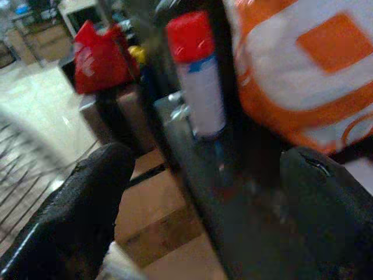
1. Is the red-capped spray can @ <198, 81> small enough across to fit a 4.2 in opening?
yes
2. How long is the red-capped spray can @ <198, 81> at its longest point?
Estimated 8.3 in.
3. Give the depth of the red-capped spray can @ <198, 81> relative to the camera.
I'd say 15.2 in.
